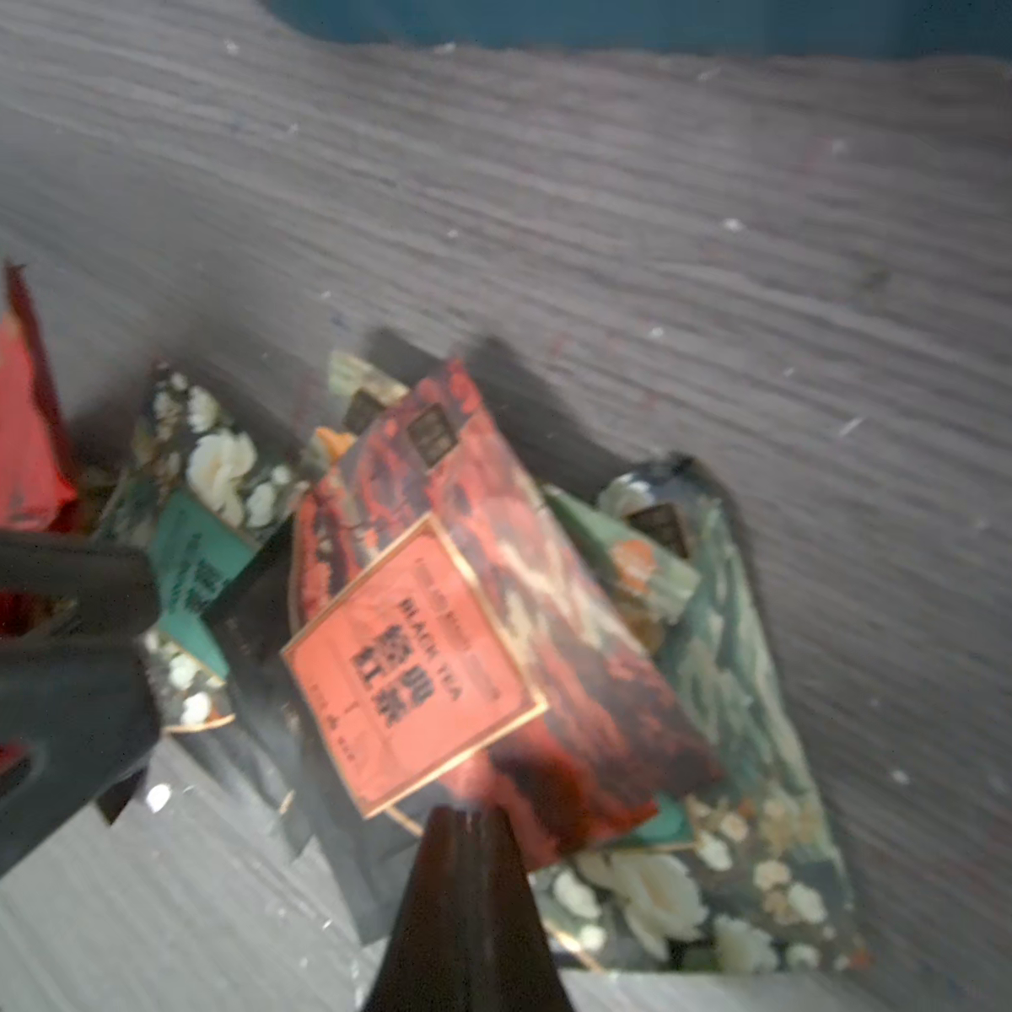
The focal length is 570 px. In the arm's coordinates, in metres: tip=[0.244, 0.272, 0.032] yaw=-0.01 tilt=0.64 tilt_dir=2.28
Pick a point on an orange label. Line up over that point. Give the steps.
Orange label: pixel (426, 665)
Where the gripper would land: (529, 785)
Error right in the image ≈ -0.011 m
Error up in the image ≈ 0.025 m
Image right, in the arm's axes = (cos(yaw), sin(yaw)) = (cos(-0.01), sin(-0.01)) = (1.000, -0.010)
Image up, in the arm's axes = (-sin(yaw), cos(yaw)) = (0.010, 1.000)
Move = error right × image right + error up × image up = -0.011 × (1.000, -0.010) + 0.025 × (0.010, 1.000) = (-0.011, 0.025) m
Goal = tip + move = (0.244, 0.272) + (-0.011, 0.025) = (0.233, 0.297) m
Length of the move = √((-0.011)² + 0.025²) = 0.027 m
Lined up already (within 0.02 m)? 0.027 ≥ 0.02, so no
